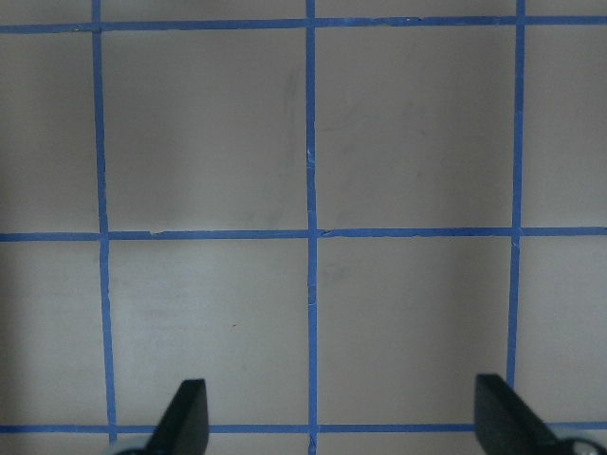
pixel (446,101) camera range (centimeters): 50.4
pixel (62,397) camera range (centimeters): 53.7
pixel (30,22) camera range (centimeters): 50.0
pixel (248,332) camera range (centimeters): 52.9
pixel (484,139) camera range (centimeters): 50.7
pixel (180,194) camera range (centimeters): 51.6
